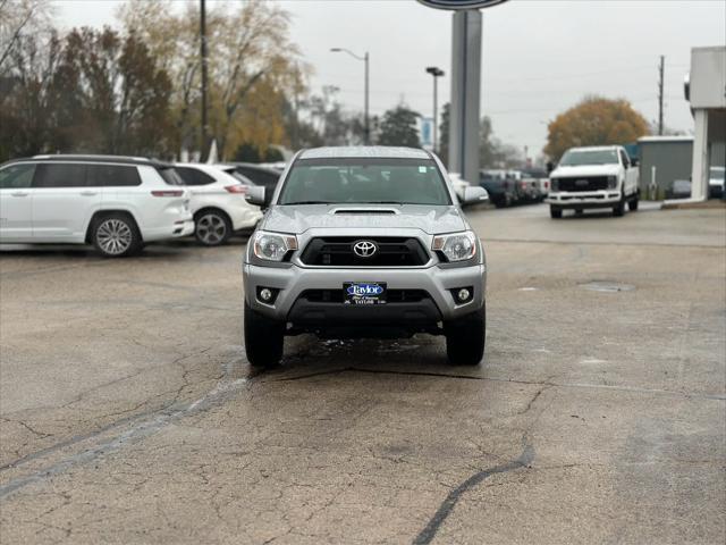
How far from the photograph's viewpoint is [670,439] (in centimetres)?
546

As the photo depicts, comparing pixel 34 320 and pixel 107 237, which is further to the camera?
pixel 107 237

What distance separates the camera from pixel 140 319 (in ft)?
31.4

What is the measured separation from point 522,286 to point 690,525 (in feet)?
26.9

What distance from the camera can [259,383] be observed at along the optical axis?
681 cm

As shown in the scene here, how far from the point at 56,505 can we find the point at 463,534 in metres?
1.91

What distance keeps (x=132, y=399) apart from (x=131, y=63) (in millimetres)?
27731

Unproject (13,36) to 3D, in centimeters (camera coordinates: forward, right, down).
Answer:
(3017, -1163, -782)

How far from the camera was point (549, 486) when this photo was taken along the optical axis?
464 centimetres

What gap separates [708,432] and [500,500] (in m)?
1.90

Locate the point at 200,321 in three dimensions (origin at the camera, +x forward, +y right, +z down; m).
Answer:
(9.47, -1.70, 0.51)

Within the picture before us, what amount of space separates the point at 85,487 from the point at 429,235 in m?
3.24

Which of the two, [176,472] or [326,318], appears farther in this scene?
[326,318]

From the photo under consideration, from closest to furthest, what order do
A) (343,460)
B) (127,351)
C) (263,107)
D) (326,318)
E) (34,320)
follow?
(343,460) → (326,318) → (127,351) → (34,320) → (263,107)

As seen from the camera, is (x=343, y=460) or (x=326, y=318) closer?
(x=343, y=460)

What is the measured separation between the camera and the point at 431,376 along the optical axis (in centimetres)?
703

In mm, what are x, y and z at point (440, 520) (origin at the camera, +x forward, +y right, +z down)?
(4160, 356, 1136)

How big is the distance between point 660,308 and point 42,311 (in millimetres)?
6983

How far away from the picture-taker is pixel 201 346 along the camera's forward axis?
8.20 metres

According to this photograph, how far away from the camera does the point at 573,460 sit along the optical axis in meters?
5.05

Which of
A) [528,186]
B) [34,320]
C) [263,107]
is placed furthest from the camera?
[263,107]

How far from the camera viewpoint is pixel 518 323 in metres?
9.48

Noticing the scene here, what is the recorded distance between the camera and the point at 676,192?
47188 mm
